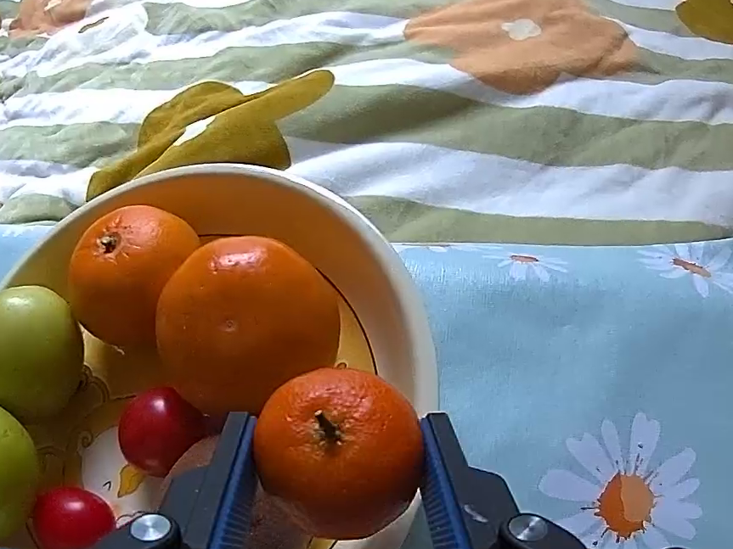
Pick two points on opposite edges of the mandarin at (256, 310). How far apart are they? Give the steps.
True size ≈ 5.8 cm
Endpoints: (165, 372), (317, 270)
Apparent size = √((317 - 165)² + (372 - 270)²) = 183 px
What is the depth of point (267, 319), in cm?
15.1
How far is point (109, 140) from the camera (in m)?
0.603
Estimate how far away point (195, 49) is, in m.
0.667
